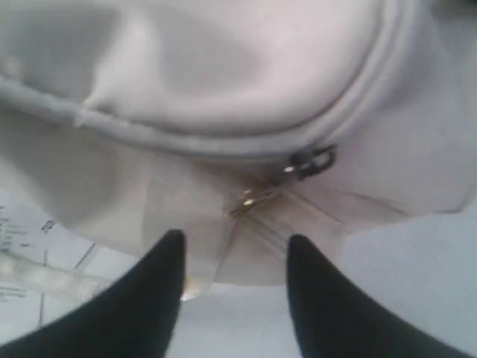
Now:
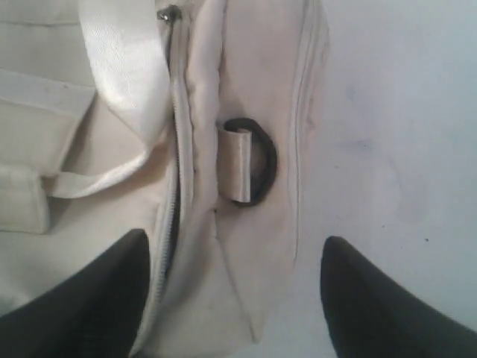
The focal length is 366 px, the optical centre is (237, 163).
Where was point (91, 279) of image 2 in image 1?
on the gripper
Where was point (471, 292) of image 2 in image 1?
out of view
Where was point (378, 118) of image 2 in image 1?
out of view
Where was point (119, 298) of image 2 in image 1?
on the gripper
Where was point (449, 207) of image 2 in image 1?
out of view
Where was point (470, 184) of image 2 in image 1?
out of view
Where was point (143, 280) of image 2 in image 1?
on the gripper
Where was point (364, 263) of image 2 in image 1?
on the gripper
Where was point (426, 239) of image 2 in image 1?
out of view
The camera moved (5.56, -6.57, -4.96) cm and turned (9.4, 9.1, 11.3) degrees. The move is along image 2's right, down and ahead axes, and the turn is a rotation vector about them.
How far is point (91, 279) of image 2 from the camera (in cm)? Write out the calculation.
Match in image 1: it moves with the camera, so can't triangulate
Depth ≈ 8.5 cm
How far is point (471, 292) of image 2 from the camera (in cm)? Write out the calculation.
Match in image 1: out of view, so can't triangulate
Depth ≈ 32.3 cm
